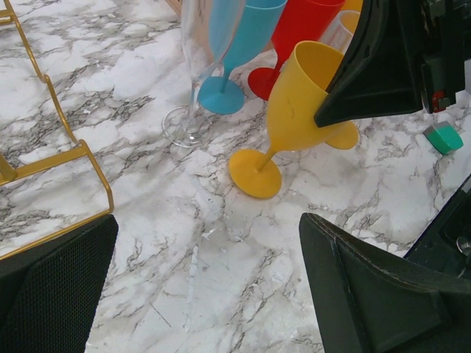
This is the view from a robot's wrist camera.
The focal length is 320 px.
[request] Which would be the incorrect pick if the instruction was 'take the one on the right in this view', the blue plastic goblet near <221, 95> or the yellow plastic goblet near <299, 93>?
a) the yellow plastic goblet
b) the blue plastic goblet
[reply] b
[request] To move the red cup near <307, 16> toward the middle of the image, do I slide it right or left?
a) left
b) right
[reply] a
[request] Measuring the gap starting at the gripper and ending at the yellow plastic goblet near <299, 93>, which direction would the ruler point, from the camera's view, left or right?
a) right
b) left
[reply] a
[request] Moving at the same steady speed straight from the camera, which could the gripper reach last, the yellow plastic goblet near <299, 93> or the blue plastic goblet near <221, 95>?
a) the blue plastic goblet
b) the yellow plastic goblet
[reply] a
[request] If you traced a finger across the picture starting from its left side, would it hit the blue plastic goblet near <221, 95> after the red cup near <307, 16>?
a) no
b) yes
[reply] a
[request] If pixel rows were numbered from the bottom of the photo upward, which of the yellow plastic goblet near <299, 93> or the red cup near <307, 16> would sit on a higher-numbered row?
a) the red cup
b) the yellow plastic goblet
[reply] a
